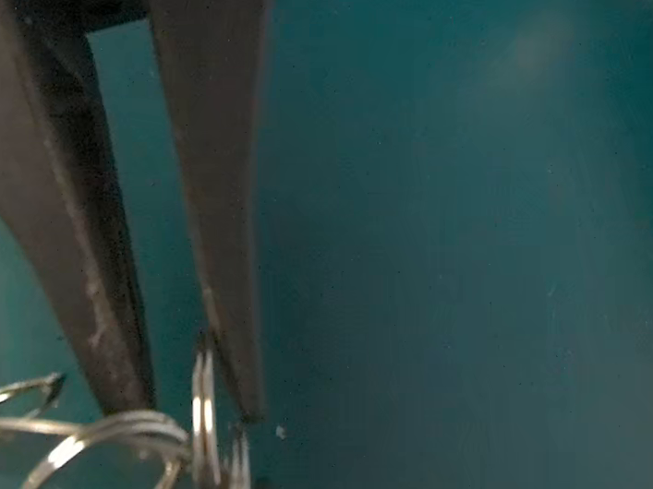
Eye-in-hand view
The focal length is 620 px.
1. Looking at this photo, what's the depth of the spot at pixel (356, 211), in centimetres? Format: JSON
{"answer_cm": 41.3}
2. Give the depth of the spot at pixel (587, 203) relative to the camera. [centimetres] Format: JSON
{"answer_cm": 52.5}
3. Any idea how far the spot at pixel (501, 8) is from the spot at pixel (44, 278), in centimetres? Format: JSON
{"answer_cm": 57.4}
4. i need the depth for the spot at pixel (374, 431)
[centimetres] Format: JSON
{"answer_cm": 36.3}
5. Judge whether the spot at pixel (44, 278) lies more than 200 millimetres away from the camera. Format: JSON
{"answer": false}
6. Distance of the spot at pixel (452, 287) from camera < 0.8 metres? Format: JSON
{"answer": true}
